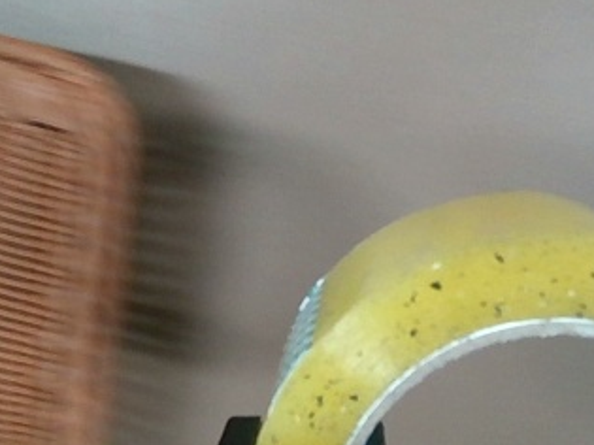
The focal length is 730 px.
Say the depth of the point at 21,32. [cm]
34.3 cm
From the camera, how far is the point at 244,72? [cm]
33.6 cm
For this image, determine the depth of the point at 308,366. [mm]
127 mm
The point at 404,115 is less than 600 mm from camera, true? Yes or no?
yes
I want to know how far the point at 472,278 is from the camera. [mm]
120 mm
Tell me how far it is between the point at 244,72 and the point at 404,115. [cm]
7.6 cm
